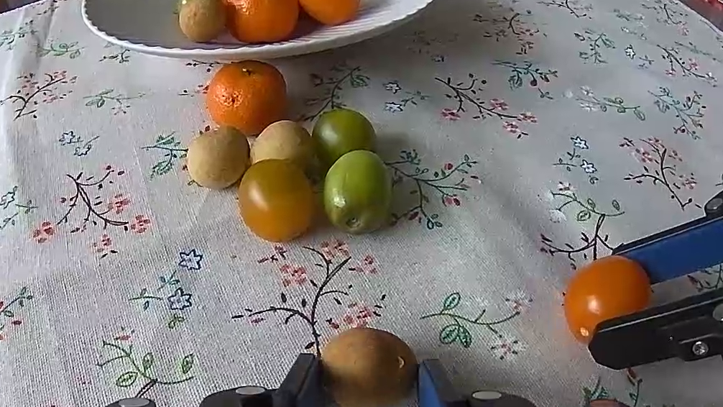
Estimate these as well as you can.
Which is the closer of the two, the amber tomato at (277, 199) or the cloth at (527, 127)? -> The amber tomato
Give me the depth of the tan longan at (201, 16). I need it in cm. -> 25 cm
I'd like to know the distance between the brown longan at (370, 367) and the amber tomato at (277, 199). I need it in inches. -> 3 in
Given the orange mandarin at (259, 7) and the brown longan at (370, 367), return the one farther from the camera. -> The orange mandarin
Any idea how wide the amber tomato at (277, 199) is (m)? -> 0.03 m
